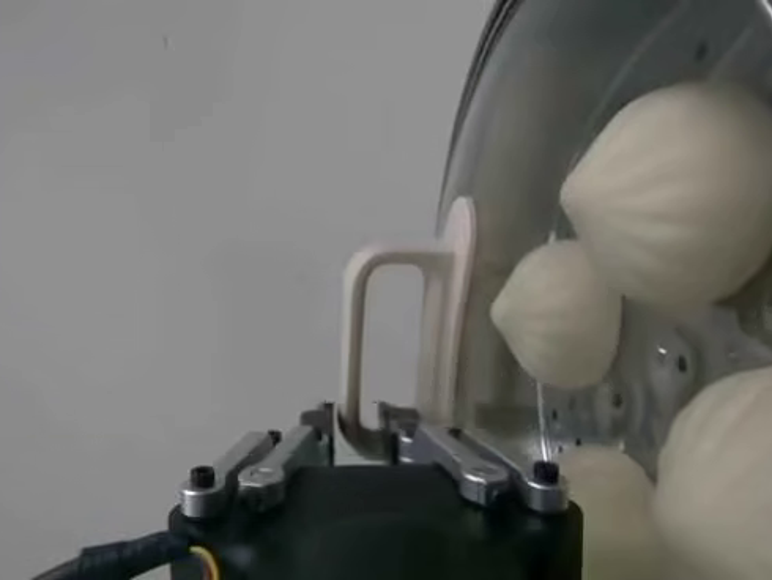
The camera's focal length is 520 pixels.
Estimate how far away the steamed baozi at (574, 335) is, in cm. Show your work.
True span ≈ 7.5 cm
Opposite edges: (519, 265), (604, 374)
Span in pixels = √((604 − 519)² + (374 − 265)²) = 138 px
Distance from the camera = focal length × true span ÷ span in pixels = 520 × 7.5 ÷ 138 = 28.3 cm
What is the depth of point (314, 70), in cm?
48.9
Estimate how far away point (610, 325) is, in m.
0.25
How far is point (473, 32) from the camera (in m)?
0.48
